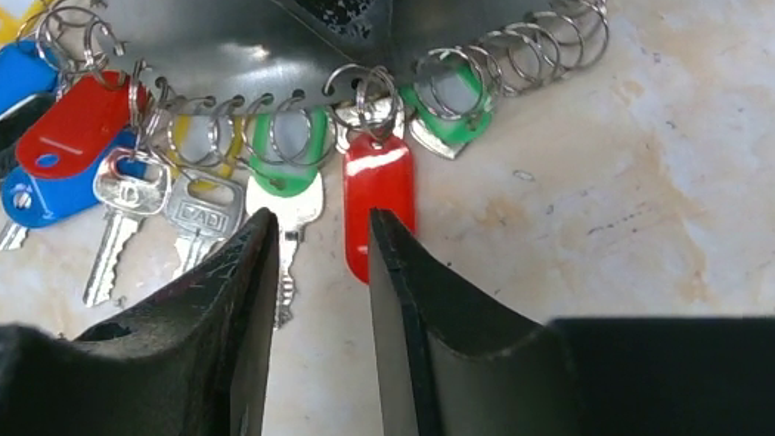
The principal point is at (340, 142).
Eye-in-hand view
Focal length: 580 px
Q1. What is the vector from the point where the gripper's fingertips close together to the green tag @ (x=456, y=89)? Camera axes: x right, y down, z forward. Unit: cm.
A1. (4.1, -3.7, 4.0)

